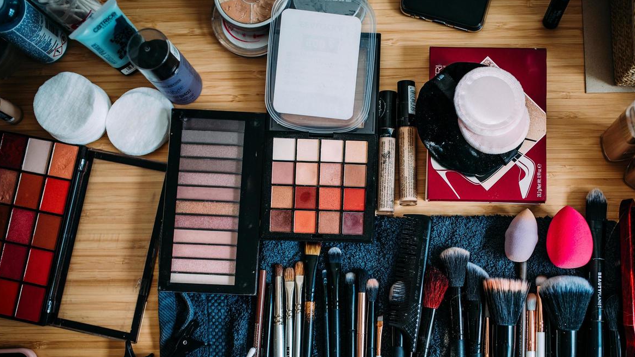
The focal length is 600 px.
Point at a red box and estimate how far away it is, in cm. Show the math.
Pixel: (531, 151)
Edge pixels: (491, 201), (509, 48)
Size in the image = sqrt((509 - 491)^2 + (201 - 48)^2) = 154 px
Actual size: about 14.0 cm
Distance = focal length * actual size / size in the image = 600 * 14.0 / 154 = 54.5 cm
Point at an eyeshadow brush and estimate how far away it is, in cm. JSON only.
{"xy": [457, 347], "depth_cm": 52.2}
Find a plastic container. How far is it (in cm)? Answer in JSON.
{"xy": [317, 67], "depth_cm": 53.4}
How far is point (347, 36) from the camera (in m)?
0.536
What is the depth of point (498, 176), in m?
0.548
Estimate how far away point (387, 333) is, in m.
0.542
